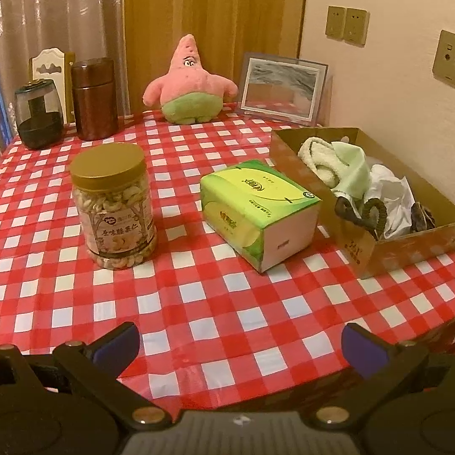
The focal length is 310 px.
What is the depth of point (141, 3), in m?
0.58
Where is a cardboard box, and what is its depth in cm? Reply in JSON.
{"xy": [417, 246], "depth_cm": 37.7}
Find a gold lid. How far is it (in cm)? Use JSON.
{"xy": [108, 168], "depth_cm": 31.4}
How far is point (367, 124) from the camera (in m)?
0.61
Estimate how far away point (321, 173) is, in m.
0.46
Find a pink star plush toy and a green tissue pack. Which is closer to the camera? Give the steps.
Pink star plush toy: pixel (188, 84), depth ≈ 65.1 cm
Green tissue pack: pixel (260, 212), depth ≈ 34.0 cm
Compare the depths: 34.0 < 65.1
Answer: green tissue pack
